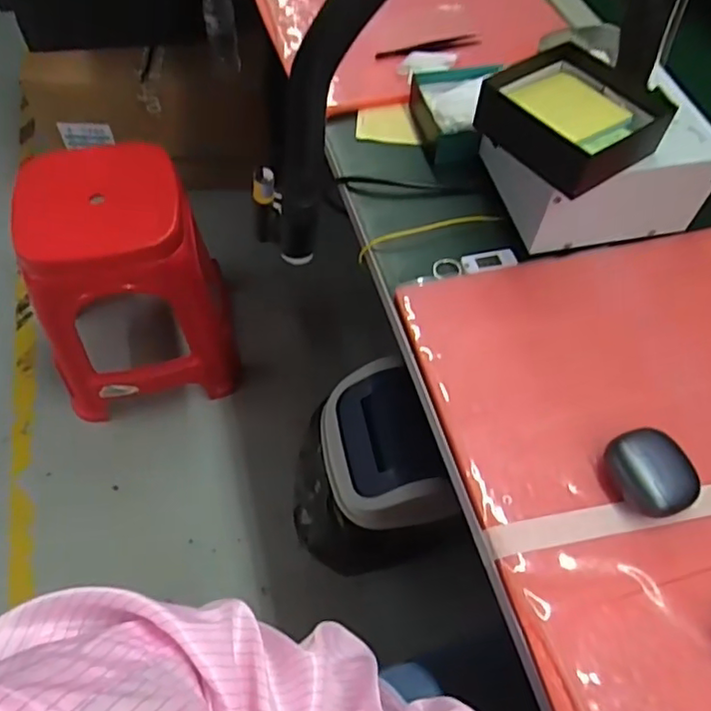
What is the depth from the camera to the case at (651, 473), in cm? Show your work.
Edges: (604, 473), (697, 473)
Actual span parallel to the image plane ≈ 6.0 cm
Span in pixels = 697 - 604 = 93 px
Focal length ≈ 600 px
Distance = focal length × actual span / span in pixels = 600 × 6.0 / 93 = 38.7 cm
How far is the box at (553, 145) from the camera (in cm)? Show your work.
Edges: (507, 67), (638, 162)
Actual span parallel to the image plane ≈ 12.2 cm
Span in pixels = √((638 - 507)² + (162 - 67)²) = 162 px
Distance = focal length × actual span / span in pixels = 600 × 12.2 / 162 = 45.2 cm
